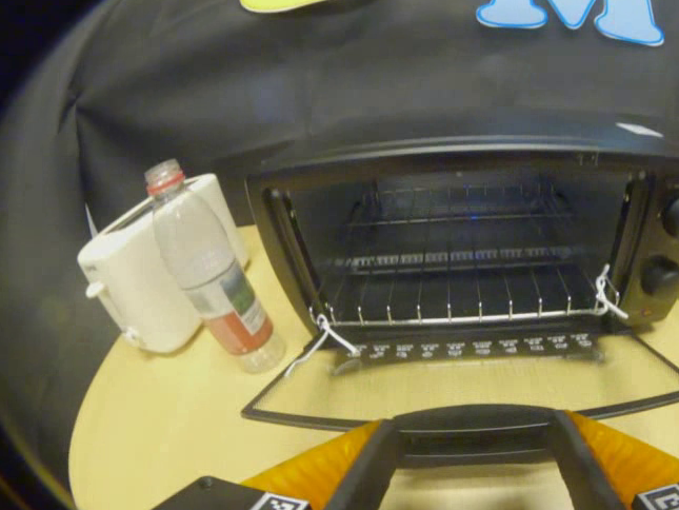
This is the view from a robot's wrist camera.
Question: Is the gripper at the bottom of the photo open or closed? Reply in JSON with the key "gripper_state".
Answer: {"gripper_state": "open"}

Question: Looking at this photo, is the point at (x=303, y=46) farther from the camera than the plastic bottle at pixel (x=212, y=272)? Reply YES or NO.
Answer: YES

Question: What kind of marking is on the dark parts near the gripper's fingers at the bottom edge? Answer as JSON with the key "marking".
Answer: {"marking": "black and white square marker pattern"}

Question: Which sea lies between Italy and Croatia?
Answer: The Adriatic Sea lies between Italy and Croatia.

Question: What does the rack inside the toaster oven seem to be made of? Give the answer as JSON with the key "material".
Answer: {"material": "metal wire"}

